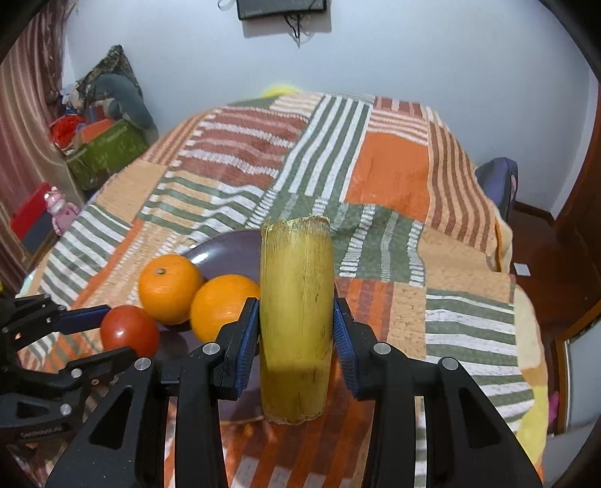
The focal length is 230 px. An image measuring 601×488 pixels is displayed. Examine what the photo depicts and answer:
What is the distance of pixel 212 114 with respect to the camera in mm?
388

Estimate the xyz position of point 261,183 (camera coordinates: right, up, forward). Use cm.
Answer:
(-4.6, 9.5, 32.4)

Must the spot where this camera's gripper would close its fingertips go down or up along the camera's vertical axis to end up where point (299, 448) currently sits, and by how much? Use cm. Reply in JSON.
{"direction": "down", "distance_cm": 10.1}

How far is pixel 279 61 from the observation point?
0.850m

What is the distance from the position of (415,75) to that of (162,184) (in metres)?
1.146

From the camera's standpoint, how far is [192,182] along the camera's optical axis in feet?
1.067

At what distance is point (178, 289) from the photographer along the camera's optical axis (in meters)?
0.175

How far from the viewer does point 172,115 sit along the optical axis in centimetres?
112.3

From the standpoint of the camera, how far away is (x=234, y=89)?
986 millimetres

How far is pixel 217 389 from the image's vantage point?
0.206 feet

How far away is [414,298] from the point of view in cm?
19.2

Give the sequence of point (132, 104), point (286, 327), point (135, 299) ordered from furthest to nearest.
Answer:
1. point (132, 104)
2. point (135, 299)
3. point (286, 327)

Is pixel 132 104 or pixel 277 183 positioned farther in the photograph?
pixel 132 104

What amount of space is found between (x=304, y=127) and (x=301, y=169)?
11.5cm

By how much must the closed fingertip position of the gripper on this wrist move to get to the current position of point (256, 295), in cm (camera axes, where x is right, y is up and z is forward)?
(-2.8, 0.2, 3.5)

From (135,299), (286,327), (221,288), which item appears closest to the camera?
(286,327)

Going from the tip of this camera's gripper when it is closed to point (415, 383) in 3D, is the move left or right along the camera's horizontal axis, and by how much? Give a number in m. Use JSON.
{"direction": "right", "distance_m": 0.040}

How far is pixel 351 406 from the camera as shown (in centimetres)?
12.9

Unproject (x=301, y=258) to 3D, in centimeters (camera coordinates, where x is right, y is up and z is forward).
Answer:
(0.3, -0.5, 10.6)

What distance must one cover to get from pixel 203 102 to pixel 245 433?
4.668 ft

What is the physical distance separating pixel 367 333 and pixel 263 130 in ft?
1.224

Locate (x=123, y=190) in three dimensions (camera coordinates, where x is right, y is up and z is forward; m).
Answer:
(-0.303, 0.104, 0.324)

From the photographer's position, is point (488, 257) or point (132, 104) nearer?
point (488, 257)

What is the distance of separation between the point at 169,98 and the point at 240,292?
1.461m

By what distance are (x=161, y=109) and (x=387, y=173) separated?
1.465 m

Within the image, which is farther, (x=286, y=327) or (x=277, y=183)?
(x=277, y=183)

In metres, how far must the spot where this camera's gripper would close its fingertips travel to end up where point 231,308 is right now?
0.053
